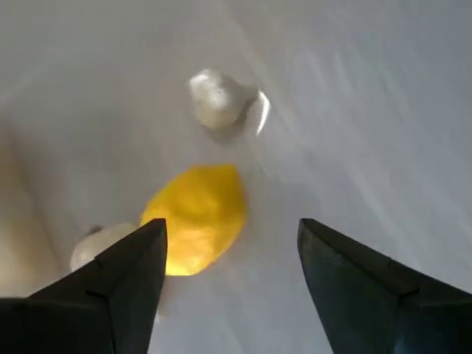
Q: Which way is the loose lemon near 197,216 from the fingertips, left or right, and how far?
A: left by 16 mm
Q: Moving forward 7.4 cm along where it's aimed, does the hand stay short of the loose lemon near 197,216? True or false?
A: false
